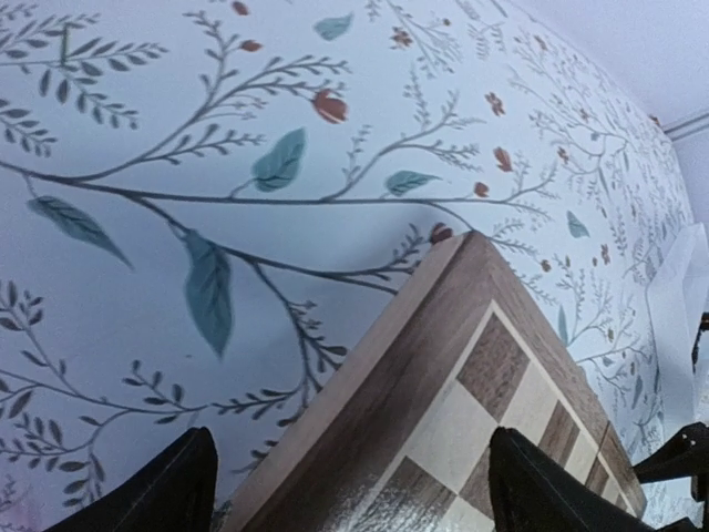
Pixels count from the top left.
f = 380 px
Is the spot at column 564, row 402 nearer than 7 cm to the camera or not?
no

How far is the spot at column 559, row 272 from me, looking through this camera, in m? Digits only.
0.202

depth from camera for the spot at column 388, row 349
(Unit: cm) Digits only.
10.6

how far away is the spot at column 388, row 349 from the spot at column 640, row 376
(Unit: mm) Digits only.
288

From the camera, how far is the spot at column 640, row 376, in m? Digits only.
0.249

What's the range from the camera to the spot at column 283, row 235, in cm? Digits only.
12.6

